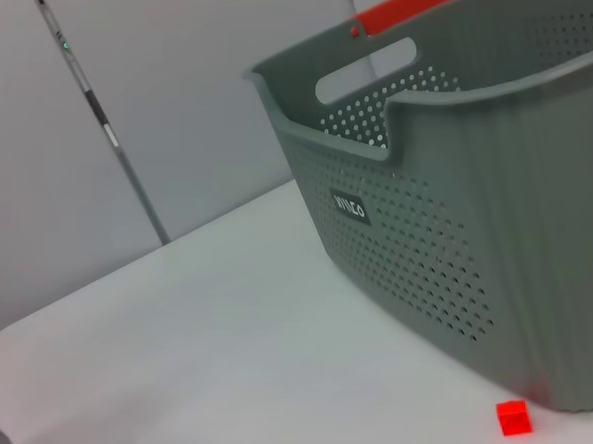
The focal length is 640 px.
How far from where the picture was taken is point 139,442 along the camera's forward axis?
492 mm

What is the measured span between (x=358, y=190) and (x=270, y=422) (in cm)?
17.5

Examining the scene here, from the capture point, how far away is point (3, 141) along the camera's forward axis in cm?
75.1

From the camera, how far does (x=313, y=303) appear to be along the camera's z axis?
0.576 meters

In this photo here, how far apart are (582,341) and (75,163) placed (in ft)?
2.073

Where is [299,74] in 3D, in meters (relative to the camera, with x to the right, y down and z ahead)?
(0.002, -0.138, 0.600)

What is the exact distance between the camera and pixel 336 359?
492mm

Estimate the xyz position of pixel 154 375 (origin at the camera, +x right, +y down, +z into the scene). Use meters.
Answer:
(-0.126, 0.136, 0.569)

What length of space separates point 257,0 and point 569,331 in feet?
2.029

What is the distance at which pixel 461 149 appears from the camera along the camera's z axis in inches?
11.75

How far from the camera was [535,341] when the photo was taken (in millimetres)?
337

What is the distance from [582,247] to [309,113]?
1.158ft

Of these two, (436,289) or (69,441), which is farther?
(69,441)

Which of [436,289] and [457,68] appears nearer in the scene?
[436,289]

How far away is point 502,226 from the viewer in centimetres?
30.7

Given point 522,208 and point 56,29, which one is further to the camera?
point 56,29

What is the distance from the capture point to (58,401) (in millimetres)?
592

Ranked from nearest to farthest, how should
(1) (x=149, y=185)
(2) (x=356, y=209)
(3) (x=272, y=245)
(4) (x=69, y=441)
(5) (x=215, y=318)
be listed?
(2) (x=356, y=209) < (4) (x=69, y=441) < (5) (x=215, y=318) < (3) (x=272, y=245) < (1) (x=149, y=185)

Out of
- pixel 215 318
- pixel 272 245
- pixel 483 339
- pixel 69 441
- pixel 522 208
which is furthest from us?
pixel 272 245

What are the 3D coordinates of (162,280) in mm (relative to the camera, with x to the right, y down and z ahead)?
(-157, 69, 751)

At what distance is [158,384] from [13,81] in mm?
406

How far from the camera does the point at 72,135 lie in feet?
2.547

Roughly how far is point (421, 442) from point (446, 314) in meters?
0.078
